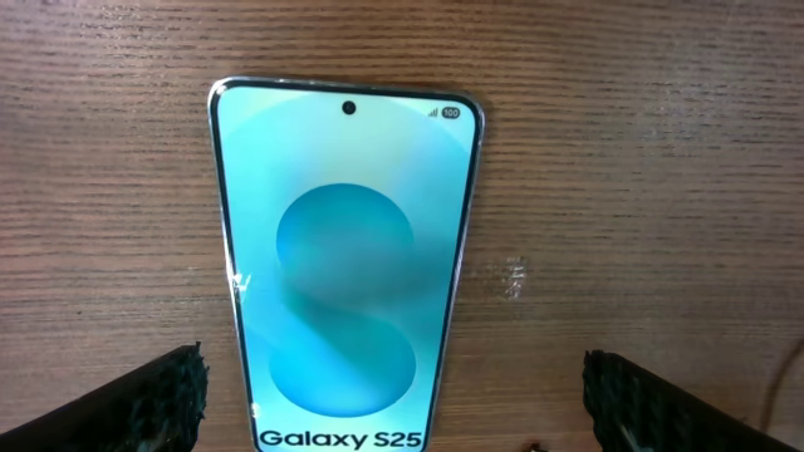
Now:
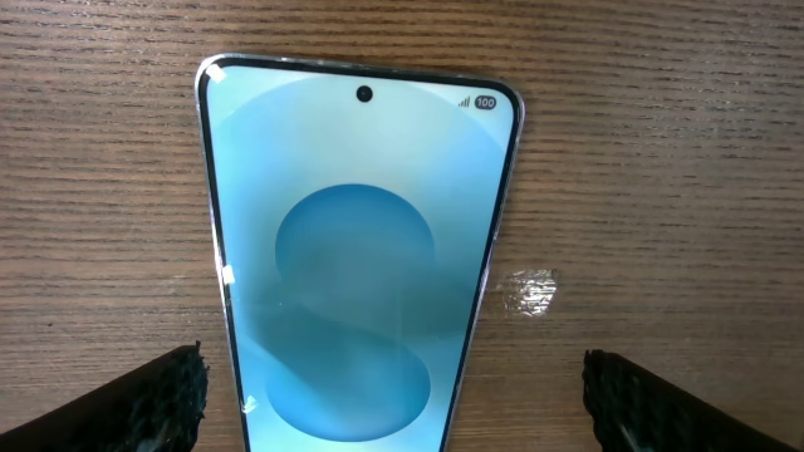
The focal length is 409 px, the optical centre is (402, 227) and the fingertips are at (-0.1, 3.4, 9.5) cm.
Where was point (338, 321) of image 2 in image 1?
[332, 306]
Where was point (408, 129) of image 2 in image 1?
[387, 137]
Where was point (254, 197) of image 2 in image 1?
[258, 198]
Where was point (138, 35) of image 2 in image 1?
[160, 62]
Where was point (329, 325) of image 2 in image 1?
[325, 310]
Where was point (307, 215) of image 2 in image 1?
[303, 211]
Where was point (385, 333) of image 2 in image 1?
[373, 316]
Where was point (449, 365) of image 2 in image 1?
[431, 346]
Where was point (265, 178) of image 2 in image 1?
[267, 181]
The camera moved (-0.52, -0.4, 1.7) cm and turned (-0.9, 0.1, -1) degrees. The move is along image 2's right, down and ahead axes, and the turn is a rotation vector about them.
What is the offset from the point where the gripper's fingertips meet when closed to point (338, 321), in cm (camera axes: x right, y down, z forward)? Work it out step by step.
Match in image 1: (332, 306)
Lens distortion: small
Corrected for the turn = (332, 306) rotated by (0.9, -0.1, 1) degrees = (330, 298)
Disparity in y = 298 - 321 = -23 px
Pixels from centre = 298 - 227 = 71 px
Depth = (focal length * move down - pixels from centre * move ahead) / disparity = (409 * (-0.4) - 71 * 1.7) / (-23) = (-163.6 - 120.7) / (-23) = -284.3 / (-23) = 12.4 cm
Right of the camera = (x - centre x) * depth / focal length = (338 - 402) * 12.4 / 409 = -1.9 cm
Down from the camera = (y - centre y) * depth / focal length = (321 - 227) * 12.4 / 409 = 2.8 cm
Offset = (right, down, depth) - fingertips = (-1.9, 2.8, 12.4) - (-0.1, 3.4, 9.5) = (-1.8, -0.6, 2.9) cm
Between the fingers? no
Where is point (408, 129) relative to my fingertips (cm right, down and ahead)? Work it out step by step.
Match in image 1: (387, 137)
Lens distortion: small
Corrected for the turn = (387, 137) rotated by (0.9, -0.1, 1) degrees = (388, 130)
Disparity in x = 388 - 408 = -20 px
Pixels from centre = 388 - 402 = -14 px
Depth = (focal length * move right - pixels from centre * move ahead) / disparity = (409 * (-0.52) - (-14) * 1.7) / (-20) = (-212.68 - (-23.8)) / (-20) = -188.88 / (-20) = 9.4 cm
Right of the camera = (x - centre x) * depth / focal length = (408 - 402) * 9.4 / 409 = 0.1 cm
Down from the camera = (y - centre y) * depth / focal length = (129 - 227) * 9.4 / 409 = -2.3 cm
Offset = (right, down, depth) - fingertips = (0.1, -2.3, 9.4) - (-0.1, 3.4, 9.5) = (0.2, -5.7, -0.1) cm
Between the fingers? no
